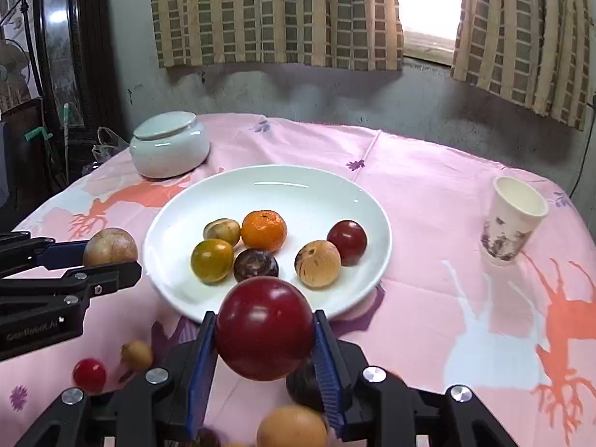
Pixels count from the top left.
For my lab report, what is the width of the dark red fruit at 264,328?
That'd be about 4 cm.

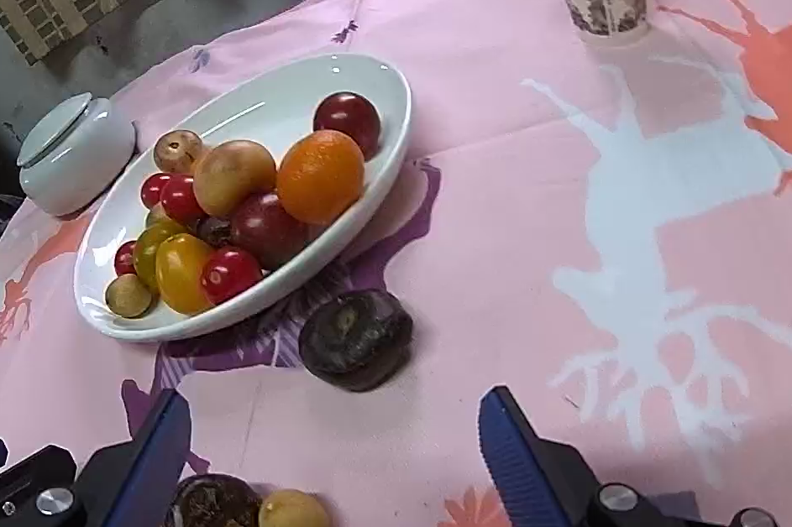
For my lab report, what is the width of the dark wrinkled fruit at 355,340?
That'd be about 5 cm.

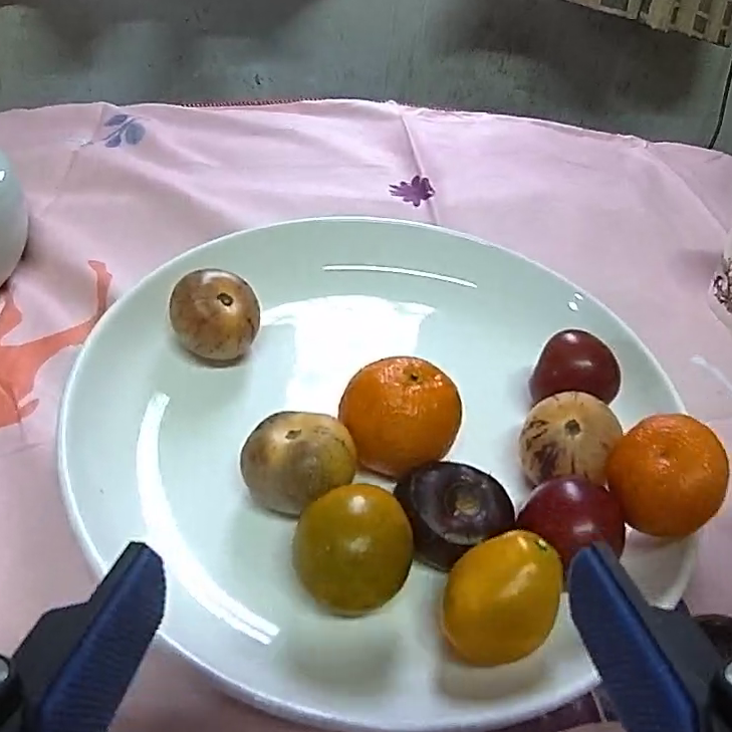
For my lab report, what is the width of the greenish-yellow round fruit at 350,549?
That'd be about 4 cm.

